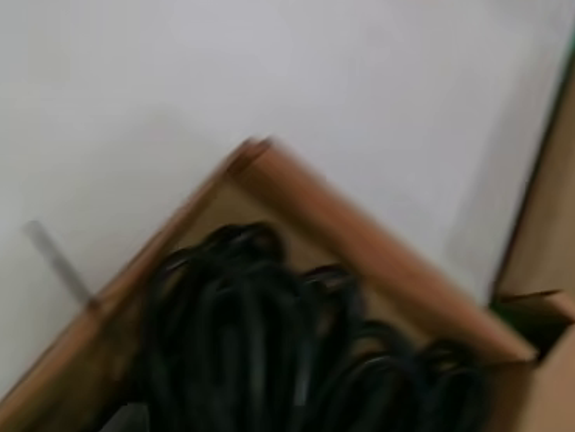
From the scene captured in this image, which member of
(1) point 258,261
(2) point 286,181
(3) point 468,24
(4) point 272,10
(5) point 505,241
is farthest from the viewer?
(3) point 468,24

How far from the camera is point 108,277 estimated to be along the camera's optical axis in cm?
28.9

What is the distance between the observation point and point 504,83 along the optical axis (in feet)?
1.41

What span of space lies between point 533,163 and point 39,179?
1.052 feet

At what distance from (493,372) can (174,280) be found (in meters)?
0.18

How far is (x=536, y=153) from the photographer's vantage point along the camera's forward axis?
1.398 ft

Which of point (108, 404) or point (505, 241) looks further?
point (505, 241)

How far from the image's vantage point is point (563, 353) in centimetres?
32.8

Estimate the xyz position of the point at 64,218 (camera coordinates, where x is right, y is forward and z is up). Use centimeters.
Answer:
(-10.1, 28.6, -0.1)

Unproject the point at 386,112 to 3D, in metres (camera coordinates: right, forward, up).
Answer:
(0.062, 0.378, 0.065)

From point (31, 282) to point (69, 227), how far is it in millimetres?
28

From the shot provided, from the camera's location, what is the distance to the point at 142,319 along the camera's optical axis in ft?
0.90

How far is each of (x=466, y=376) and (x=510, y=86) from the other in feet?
0.73

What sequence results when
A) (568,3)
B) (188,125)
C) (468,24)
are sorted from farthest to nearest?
(568,3)
(468,24)
(188,125)

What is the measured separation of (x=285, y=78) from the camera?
1.156 ft

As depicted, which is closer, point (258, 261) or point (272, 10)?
point (258, 261)

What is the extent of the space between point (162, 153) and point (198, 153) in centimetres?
1.9

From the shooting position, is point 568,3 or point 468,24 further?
point 568,3

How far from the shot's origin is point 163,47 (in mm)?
325

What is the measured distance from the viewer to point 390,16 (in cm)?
39.8

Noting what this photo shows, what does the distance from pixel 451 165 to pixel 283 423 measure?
0.21 metres

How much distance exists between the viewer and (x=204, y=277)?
26.6 cm

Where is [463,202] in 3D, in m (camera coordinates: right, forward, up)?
(0.114, 0.387, 0.009)
